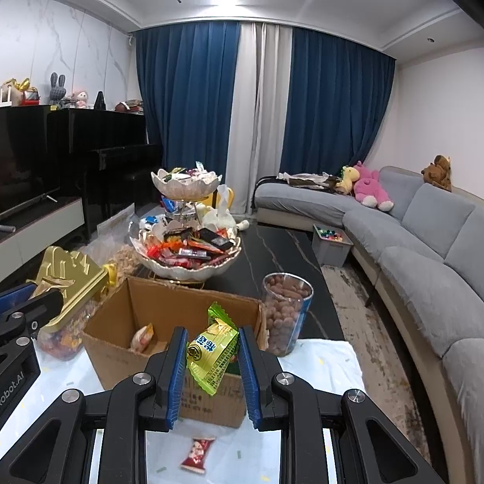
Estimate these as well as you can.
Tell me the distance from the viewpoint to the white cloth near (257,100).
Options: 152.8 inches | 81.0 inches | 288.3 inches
81.0 inches
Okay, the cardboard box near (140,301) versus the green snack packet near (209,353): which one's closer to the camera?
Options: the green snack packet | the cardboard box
the green snack packet
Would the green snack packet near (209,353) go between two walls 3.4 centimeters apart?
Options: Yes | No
Yes
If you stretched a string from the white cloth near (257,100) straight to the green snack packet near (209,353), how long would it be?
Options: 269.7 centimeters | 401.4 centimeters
269.7 centimeters
